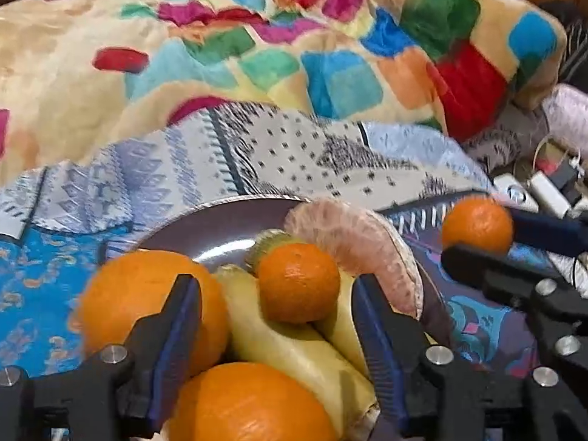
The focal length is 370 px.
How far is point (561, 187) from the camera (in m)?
0.540
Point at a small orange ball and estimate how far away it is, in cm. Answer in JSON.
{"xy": [476, 224], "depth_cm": 13.8}
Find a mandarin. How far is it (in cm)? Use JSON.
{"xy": [298, 282], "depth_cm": 15.3}
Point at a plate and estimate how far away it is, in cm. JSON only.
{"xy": [209, 232], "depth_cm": 23.6}
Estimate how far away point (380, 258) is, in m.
0.200
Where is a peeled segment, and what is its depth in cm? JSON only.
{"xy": [356, 249], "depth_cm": 20.6}
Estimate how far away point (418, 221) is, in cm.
26.3
